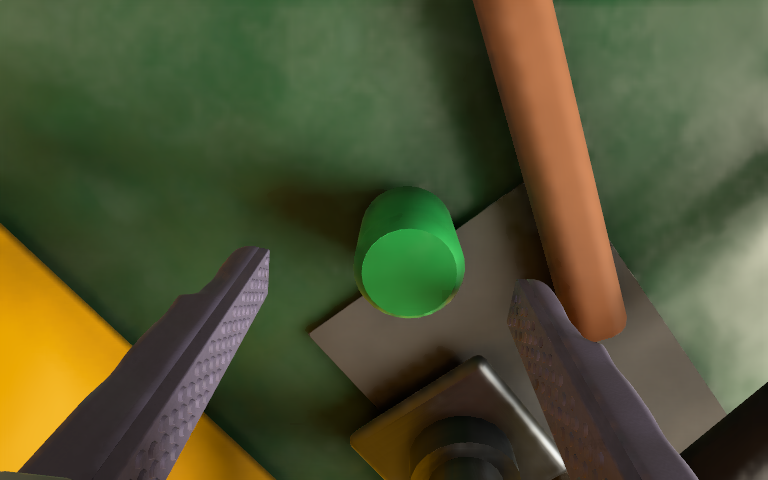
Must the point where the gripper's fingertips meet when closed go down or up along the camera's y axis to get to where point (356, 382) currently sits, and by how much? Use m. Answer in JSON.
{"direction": "down", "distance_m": 0.046}

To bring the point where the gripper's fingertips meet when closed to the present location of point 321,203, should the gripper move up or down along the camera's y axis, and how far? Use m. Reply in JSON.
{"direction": "up", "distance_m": 0.030}

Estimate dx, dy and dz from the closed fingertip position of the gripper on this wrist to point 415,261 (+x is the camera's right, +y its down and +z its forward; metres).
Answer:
(0.008, -0.009, -0.011)

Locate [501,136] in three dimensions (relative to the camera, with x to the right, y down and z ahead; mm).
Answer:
(43, -38, 184)

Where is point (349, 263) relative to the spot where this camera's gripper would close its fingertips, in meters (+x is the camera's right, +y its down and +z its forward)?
(-0.016, -0.006, 0.035)

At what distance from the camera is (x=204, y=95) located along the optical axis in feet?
0.596

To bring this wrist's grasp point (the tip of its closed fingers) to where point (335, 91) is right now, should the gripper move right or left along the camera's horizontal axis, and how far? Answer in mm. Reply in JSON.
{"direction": "left", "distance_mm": 20}

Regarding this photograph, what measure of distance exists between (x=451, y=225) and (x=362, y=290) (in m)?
0.037

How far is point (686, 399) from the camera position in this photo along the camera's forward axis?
0.709 feet

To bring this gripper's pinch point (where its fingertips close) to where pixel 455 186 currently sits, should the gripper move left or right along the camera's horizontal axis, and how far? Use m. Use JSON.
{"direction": "right", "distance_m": 0.025}

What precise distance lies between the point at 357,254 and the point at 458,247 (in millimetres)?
32

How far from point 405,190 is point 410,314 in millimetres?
48

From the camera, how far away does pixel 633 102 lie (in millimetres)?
179

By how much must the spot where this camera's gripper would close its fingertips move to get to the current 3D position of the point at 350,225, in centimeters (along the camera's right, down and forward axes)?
(-1.5, -2.1, 3.0)

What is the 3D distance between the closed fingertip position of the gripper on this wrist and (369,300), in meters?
0.009

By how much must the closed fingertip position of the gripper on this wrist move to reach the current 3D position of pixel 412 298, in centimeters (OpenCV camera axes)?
(0.7, 0.3, -0.7)

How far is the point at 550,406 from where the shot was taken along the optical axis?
0.397 ft

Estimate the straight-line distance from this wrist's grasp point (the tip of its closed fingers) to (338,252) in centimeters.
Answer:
4.1

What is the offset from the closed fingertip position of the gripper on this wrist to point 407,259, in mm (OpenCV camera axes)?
(5, -9, -11)

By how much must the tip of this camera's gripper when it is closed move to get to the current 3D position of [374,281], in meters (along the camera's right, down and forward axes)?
(-0.005, -0.002, -0.008)
